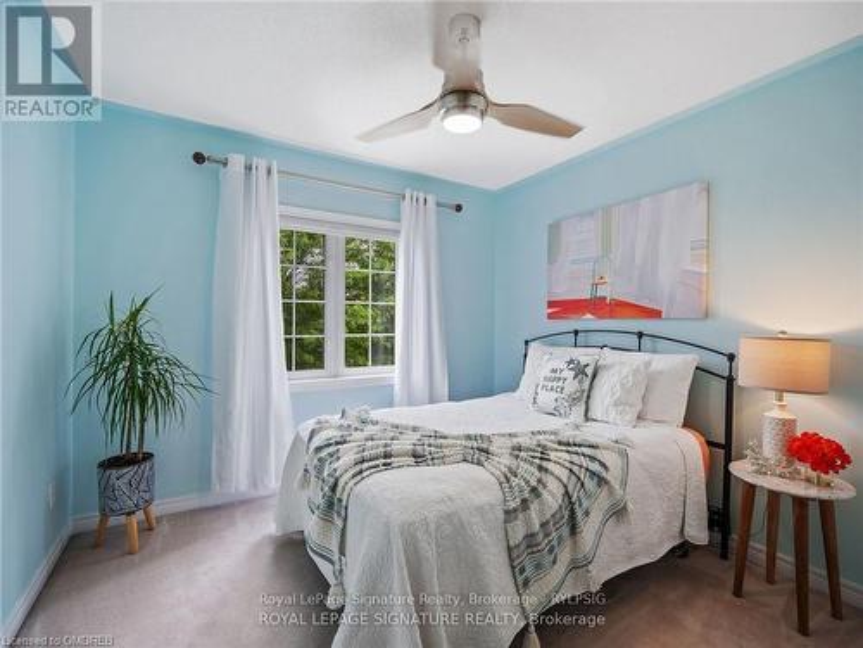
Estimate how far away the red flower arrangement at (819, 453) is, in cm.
173.2
